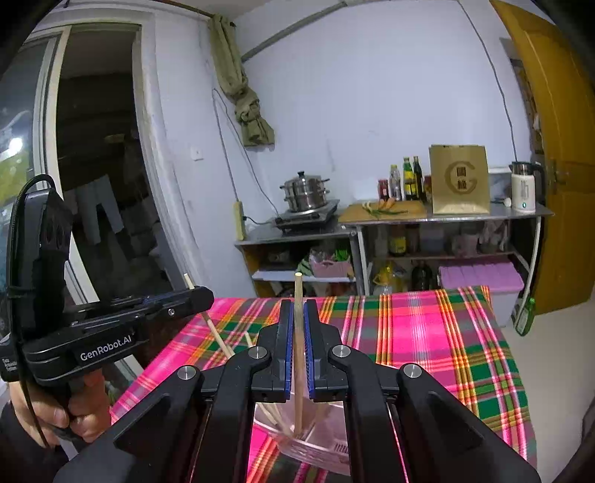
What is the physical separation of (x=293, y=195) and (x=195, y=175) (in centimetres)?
57.1

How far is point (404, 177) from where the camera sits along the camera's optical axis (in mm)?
1235

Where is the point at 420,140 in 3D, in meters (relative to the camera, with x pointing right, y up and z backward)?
(0.755, 0.662, -1.127)

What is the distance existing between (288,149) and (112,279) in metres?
2.674

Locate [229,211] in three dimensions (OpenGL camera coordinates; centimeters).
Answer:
(-40.1, 22.7, -133.0)

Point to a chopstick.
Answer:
(297, 352)

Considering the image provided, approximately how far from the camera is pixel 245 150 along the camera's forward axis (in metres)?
1.490

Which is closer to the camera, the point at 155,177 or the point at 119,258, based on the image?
the point at 155,177

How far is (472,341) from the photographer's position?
1.002 feet

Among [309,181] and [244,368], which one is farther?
[309,181]

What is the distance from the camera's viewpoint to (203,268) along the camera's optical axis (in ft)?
3.928

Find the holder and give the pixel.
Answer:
(316, 449)

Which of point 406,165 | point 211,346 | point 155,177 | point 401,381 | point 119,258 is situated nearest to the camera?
point 401,381

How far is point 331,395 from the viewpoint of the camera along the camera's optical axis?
0.066 meters

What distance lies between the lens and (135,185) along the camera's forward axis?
2354 mm

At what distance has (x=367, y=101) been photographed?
1161mm

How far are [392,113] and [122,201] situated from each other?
2.960 m

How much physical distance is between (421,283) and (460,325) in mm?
1111

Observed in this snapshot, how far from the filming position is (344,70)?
3.651ft
